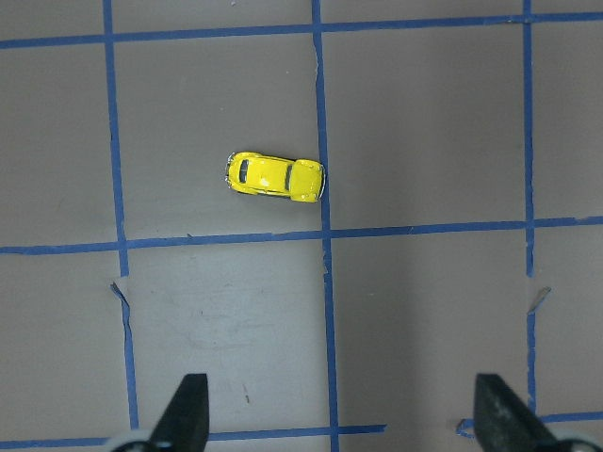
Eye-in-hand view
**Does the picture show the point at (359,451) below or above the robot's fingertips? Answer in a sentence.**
The point at (359,451) appears below the robot's fingertips in the picture.

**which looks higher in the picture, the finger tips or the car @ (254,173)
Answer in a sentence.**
In the picture, the car @ (254,173) appears higher than the finger tips.

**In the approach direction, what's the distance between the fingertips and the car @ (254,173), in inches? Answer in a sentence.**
Ignoring sideways offset, the car @ (254,173) is ahead of the fingertips along the approach axis by 13 in.

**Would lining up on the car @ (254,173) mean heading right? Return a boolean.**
false

